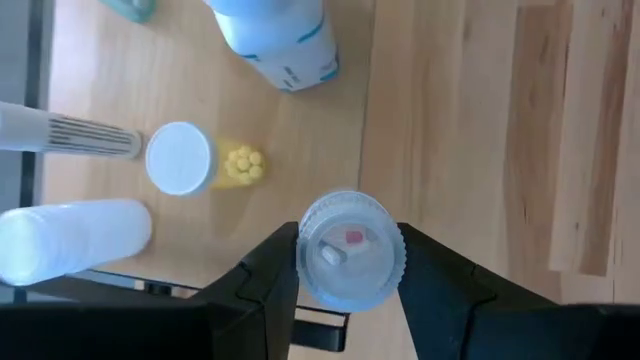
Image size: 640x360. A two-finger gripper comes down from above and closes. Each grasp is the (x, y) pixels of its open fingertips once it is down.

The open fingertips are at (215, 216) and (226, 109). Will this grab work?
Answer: Yes

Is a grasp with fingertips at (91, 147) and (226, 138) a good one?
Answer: No

